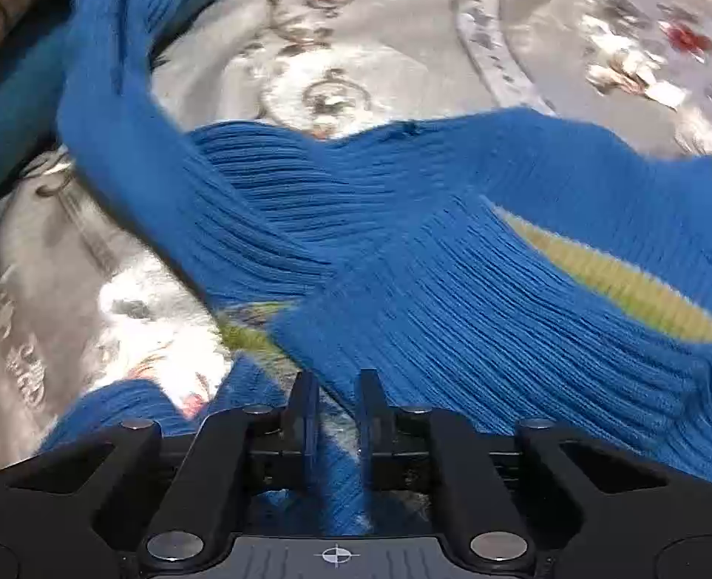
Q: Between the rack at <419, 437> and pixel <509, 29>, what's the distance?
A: I can't tell, because I don't see any rack.
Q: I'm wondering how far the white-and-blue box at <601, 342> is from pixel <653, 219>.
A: I don't see any white-and-blue box in this image.
